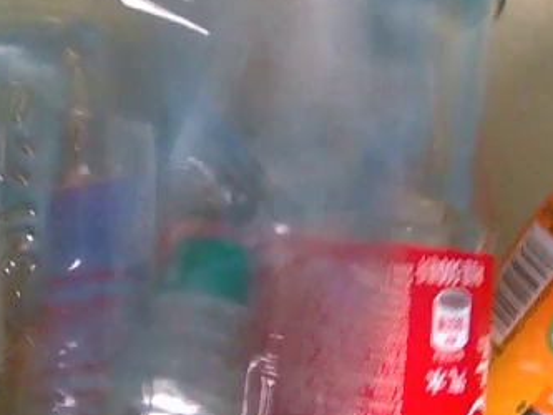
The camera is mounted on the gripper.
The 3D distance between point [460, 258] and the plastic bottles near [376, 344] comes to 27mm.
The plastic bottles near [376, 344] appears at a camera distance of 136mm.
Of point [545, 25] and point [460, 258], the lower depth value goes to point [460, 258].
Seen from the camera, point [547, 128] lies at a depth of 249mm.
